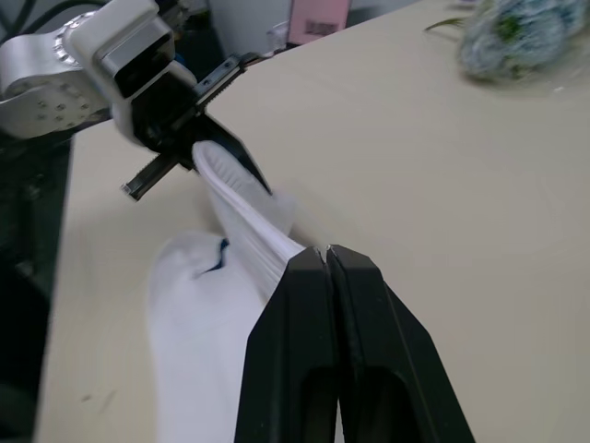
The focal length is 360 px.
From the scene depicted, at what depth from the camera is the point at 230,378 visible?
21.0 centimetres

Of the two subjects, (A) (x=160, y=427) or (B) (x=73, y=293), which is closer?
(A) (x=160, y=427)

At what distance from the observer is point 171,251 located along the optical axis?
1.028ft

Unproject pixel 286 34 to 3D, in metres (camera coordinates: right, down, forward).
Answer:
(-0.027, -0.651, 1.261)

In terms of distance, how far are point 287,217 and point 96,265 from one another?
0.627 feet

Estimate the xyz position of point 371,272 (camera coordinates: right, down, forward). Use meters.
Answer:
(0.016, 0.011, 0.075)

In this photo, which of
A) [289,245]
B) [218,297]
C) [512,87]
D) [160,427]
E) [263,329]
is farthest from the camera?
[512,87]

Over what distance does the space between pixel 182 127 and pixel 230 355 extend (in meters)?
0.15

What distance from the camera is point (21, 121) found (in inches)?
10.73

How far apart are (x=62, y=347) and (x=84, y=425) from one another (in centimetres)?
7.3

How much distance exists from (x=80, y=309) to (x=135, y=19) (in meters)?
0.22

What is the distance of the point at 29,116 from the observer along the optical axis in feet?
0.89

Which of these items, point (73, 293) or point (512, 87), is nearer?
point (73, 293)

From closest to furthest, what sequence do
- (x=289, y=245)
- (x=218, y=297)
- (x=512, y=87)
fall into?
(x=289, y=245) → (x=218, y=297) → (x=512, y=87)

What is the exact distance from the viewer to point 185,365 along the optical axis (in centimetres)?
22.6

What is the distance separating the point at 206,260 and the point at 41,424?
144mm

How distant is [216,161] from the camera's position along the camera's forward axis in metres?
0.22

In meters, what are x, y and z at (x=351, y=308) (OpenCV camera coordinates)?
(0.011, 0.016, 0.066)

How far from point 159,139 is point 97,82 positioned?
5.3 centimetres

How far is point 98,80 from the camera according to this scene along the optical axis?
7.64 inches

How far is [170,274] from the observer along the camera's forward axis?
0.960 ft

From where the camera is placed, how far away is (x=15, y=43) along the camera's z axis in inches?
10.49

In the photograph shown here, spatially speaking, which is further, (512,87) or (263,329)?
(512,87)
